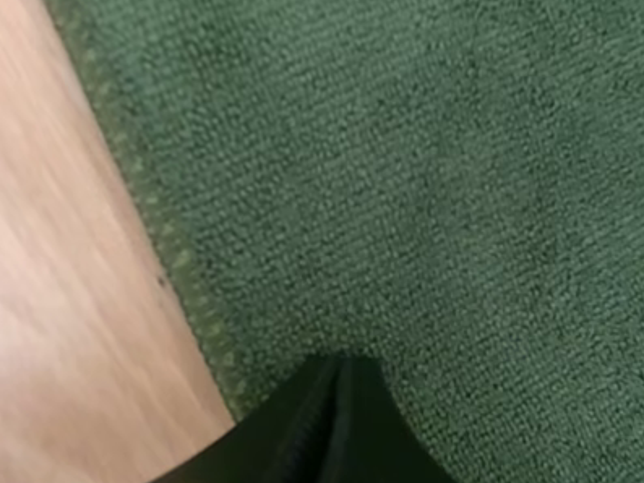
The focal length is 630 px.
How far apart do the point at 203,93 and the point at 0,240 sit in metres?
0.039

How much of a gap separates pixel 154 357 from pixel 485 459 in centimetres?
6.7

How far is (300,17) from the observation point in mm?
114

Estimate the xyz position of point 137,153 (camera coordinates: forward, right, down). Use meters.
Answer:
(0.108, -0.030, -0.015)

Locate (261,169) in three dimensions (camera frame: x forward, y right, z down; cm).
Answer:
(11.4, -1.0, -1.3)

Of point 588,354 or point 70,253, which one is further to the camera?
point 588,354

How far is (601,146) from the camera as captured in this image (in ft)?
0.414

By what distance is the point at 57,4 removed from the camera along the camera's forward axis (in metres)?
0.103

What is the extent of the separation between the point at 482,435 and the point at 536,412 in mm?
13

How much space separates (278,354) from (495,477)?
5.2cm

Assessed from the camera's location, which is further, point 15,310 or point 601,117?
point 601,117

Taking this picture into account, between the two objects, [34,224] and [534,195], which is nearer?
[34,224]

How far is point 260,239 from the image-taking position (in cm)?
11.4

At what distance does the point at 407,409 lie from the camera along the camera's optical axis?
121 millimetres

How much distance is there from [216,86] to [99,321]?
0.143 ft

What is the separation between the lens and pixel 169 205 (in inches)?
4.35

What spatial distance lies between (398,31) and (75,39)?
0.181 feet

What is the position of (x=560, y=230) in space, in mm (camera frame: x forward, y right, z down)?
(125, 49, -2)

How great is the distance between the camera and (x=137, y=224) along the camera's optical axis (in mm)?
107

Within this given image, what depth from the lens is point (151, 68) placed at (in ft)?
0.360

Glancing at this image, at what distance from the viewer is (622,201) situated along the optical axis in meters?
0.128
